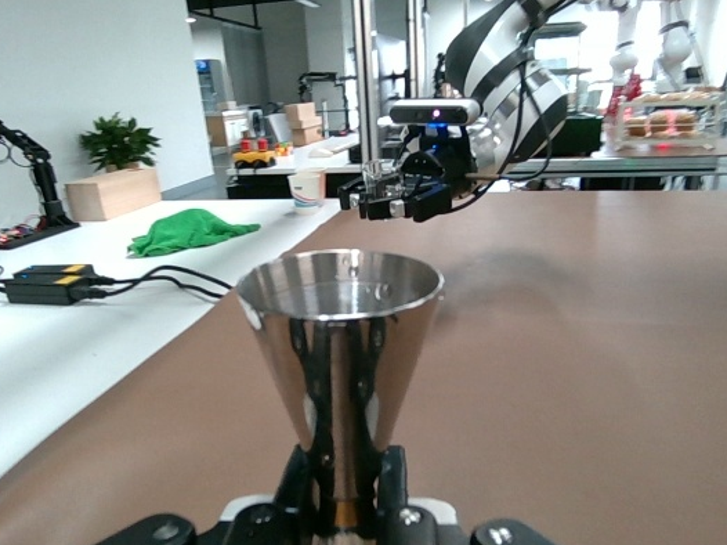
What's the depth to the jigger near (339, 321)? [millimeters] 110 millimeters
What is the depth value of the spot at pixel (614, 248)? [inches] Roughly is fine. 32 inches
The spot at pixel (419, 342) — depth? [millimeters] 124 millimeters
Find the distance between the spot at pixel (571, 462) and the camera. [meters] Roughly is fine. 0.36 meters
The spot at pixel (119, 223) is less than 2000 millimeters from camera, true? yep
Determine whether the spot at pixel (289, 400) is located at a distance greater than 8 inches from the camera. nope
